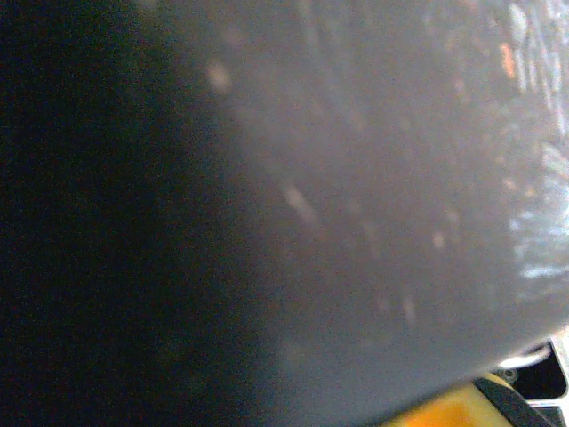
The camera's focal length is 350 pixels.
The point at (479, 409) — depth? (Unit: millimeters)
Depth: 54 millimeters.

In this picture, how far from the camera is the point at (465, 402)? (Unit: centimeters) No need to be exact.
About 6 centimeters from the camera.

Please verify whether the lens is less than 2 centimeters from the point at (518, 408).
nope

